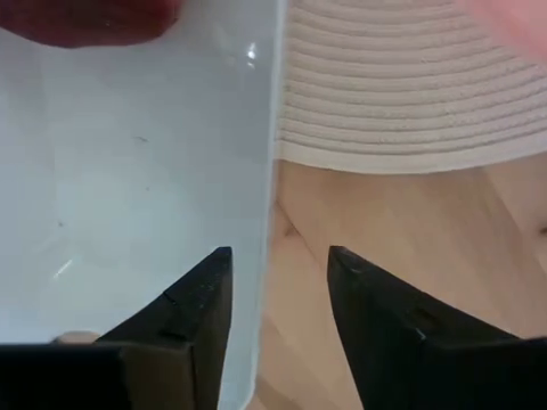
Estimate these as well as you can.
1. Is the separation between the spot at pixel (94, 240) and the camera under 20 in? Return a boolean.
True
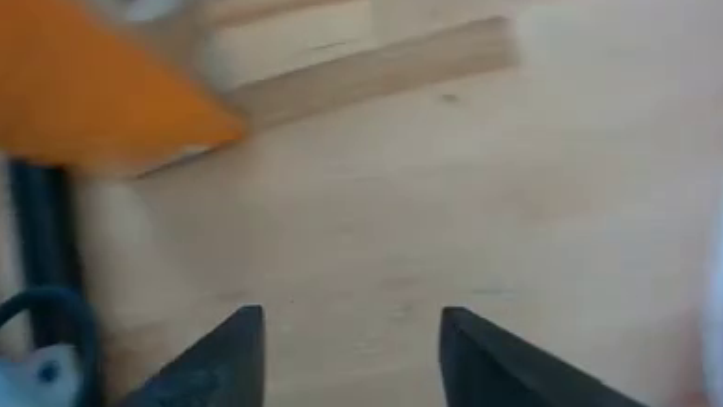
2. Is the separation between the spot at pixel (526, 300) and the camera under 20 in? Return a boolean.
True
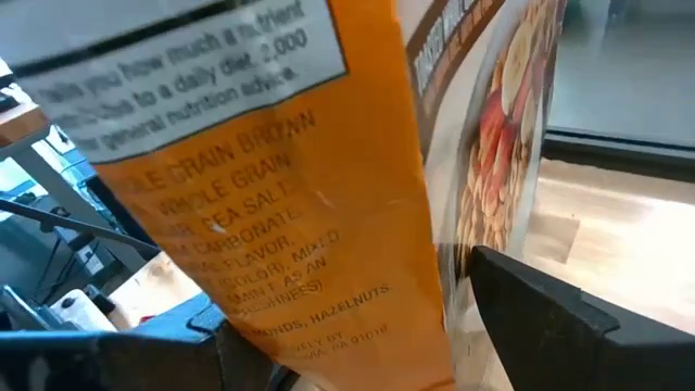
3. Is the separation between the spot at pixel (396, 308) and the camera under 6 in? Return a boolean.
True
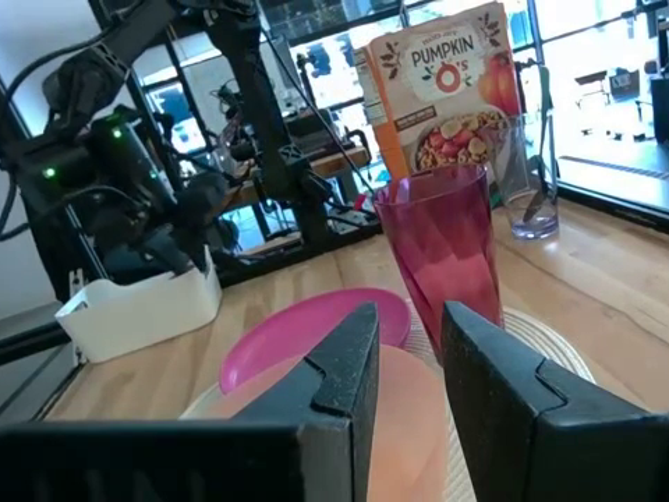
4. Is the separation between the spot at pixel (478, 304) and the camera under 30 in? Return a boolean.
True
